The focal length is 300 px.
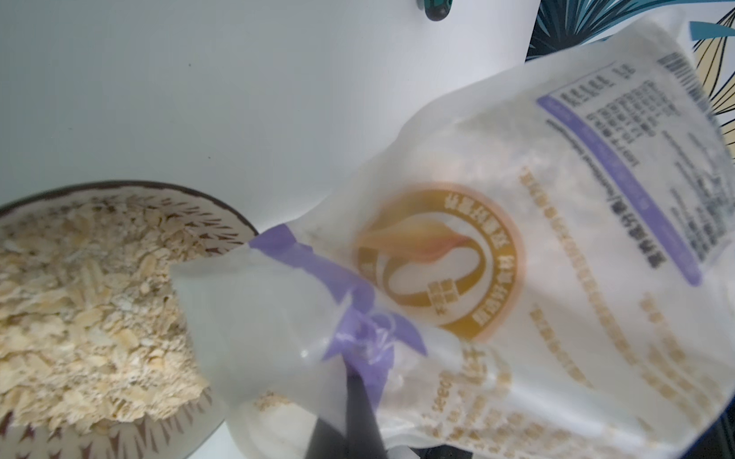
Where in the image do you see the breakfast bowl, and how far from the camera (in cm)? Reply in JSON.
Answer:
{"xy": [33, 456], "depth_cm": 9.7}

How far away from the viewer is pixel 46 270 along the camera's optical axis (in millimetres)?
86

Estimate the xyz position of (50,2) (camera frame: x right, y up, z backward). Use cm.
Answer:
(-10.9, 7.3, -9.1)

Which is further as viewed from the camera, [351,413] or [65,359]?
[65,359]

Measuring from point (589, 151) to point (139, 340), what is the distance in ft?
0.546

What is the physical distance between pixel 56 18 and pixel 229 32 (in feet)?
0.215

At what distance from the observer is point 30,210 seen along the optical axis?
0.223 ft

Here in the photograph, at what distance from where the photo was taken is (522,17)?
0.456 meters

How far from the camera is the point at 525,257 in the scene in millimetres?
88

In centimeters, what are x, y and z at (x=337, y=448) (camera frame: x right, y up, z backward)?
(-0.7, -4.5, -6.7)

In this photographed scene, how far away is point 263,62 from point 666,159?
0.560 feet

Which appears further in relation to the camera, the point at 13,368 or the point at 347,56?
the point at 347,56

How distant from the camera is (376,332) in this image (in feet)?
0.273

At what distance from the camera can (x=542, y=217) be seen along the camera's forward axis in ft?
0.285

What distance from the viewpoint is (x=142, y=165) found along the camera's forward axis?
0.414ft

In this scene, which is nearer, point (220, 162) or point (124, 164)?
point (124, 164)

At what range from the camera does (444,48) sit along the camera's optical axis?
1.007ft

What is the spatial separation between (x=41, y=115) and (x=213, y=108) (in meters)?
0.064
